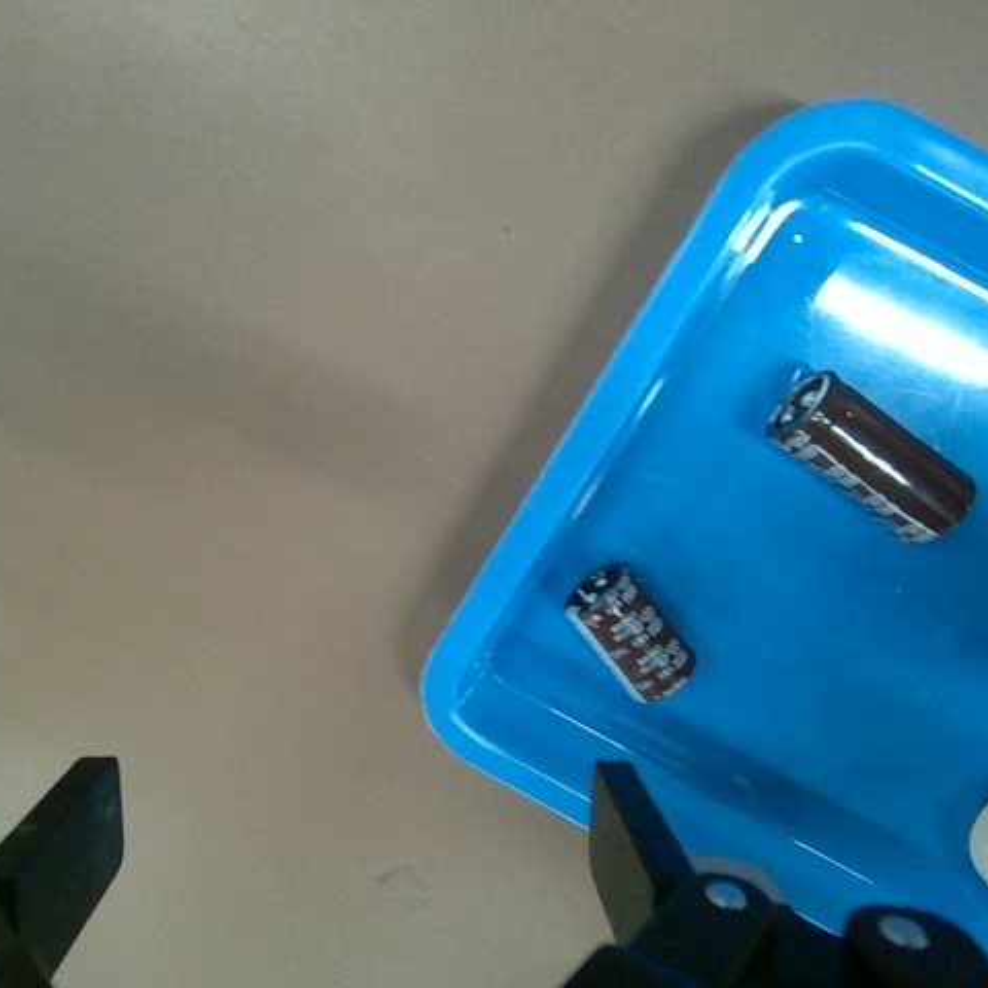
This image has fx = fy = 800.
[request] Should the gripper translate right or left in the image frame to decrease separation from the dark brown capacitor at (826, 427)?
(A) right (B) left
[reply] A
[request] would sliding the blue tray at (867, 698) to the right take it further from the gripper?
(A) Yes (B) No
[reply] A
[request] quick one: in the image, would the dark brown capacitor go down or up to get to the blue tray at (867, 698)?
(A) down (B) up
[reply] A
